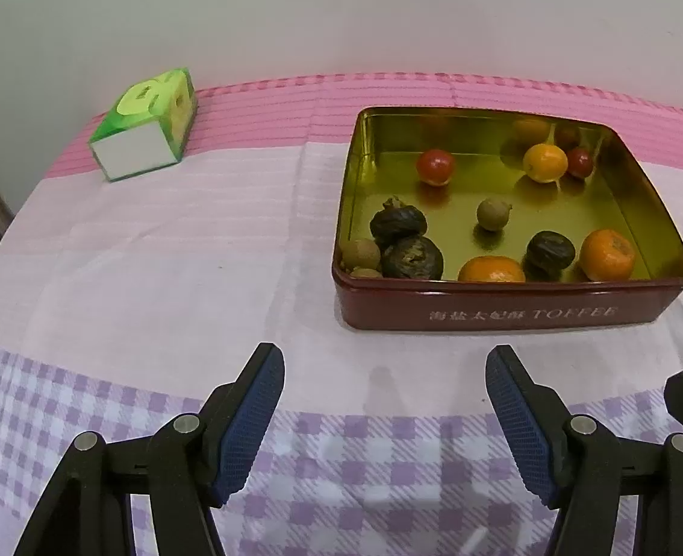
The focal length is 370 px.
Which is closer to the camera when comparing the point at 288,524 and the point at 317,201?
the point at 288,524

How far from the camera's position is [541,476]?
0.06 meters

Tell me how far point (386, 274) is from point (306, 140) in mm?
189

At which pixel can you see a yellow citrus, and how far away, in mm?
(546, 161), 259 mm

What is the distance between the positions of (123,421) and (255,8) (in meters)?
0.46

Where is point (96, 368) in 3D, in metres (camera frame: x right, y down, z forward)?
(-0.183, 0.069, 0.226)

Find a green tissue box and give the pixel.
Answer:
[146,125]

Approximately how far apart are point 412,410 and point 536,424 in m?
0.13

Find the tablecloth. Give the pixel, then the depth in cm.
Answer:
(153, 267), 27.4 cm

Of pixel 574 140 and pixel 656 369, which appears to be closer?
pixel 656 369

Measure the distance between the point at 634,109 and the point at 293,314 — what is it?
0.50 meters

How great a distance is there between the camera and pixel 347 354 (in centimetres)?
21.7

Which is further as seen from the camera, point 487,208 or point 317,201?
point 317,201

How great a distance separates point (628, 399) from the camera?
0.557 ft

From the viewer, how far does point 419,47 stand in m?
0.39

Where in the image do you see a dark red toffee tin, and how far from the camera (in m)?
(508, 313), 0.195 m

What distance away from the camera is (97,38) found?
38.3 centimetres

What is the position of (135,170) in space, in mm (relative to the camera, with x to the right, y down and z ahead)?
(-229, -111, 349)

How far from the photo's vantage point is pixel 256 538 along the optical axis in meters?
0.16

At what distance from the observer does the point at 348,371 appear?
21.2cm

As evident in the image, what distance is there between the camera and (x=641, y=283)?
0.16 meters
